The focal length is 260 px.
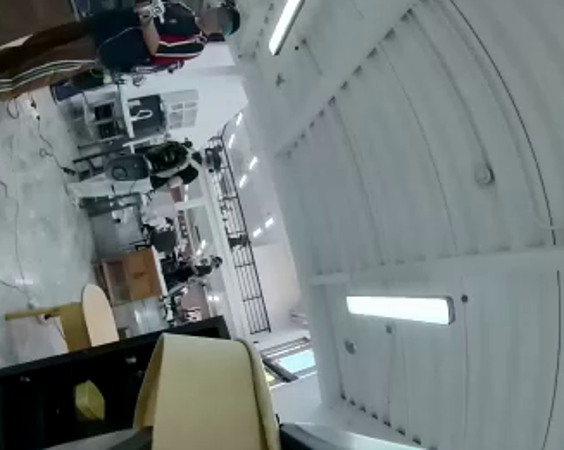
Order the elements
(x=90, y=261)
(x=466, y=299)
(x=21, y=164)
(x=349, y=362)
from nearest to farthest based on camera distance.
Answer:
(x=21, y=164), (x=466, y=299), (x=90, y=261), (x=349, y=362)

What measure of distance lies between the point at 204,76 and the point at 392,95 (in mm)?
2876

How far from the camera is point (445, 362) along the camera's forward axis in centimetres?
193.3

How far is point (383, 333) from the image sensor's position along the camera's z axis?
2.602m

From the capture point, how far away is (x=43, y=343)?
3.373ft

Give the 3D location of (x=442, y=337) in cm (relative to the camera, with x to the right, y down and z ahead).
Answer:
(139.8, 85.2, 197.9)

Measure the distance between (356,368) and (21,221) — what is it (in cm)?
374.4

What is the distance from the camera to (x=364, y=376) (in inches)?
113.45

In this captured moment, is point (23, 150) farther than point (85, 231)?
No

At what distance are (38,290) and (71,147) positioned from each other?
216.0 centimetres

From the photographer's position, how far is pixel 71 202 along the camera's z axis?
2.241 meters

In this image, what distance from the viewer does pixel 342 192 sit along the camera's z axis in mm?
3028

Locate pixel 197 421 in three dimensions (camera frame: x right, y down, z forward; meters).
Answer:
(-0.031, 0.075, 0.078)

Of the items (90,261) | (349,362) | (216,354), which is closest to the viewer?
(216,354)

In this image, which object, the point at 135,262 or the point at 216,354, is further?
the point at 135,262

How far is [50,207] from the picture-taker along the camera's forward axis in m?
1.718

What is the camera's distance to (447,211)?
1.933 meters

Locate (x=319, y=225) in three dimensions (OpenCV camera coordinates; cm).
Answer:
(49.1, -0.6, 349.3)

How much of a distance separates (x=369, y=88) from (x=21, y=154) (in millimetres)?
2890

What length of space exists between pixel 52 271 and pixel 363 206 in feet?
9.444

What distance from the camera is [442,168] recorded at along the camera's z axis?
6.340ft

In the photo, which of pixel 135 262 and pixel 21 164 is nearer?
pixel 21 164

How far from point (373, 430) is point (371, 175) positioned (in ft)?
9.328
